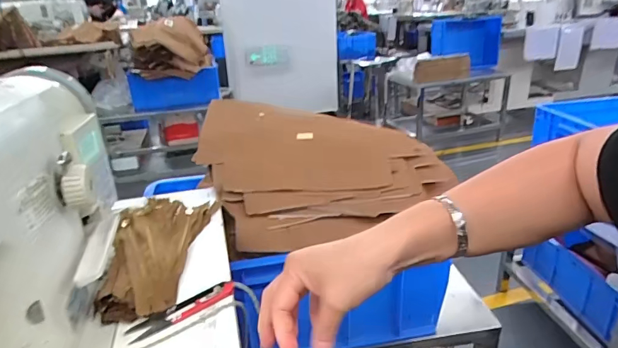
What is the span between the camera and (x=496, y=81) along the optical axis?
101.67 inches

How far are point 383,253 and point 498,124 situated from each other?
245.2 centimetres

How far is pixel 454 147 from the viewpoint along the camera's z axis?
2.49 meters

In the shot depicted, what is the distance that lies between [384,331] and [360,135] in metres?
0.33

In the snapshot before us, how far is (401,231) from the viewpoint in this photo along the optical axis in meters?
0.35

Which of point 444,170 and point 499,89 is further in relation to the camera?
point 499,89

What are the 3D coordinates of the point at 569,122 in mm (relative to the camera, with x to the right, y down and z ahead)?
(685, -135, 1110)

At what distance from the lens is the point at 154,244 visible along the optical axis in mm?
495

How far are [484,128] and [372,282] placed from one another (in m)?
2.46

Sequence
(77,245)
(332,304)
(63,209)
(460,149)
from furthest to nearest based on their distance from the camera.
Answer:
(460,149), (77,245), (63,209), (332,304)

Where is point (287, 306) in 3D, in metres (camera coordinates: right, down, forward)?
(-0.019, 0.114, 0.363)

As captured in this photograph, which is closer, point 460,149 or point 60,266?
point 60,266

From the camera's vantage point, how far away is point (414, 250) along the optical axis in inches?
14.16

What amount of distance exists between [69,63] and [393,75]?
176.7 centimetres

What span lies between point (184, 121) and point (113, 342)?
2.26 m

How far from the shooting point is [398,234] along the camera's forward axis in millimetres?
351

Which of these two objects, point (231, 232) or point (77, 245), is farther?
point (231, 232)

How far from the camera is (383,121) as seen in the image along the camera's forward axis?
106.92 inches

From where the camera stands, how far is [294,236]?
65.9 centimetres

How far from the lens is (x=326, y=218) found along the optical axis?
66.0 cm

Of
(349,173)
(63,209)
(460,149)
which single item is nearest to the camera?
(63,209)

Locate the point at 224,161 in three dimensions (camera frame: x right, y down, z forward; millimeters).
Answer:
(-133, -20, 659)

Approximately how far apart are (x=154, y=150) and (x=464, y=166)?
72.30 inches
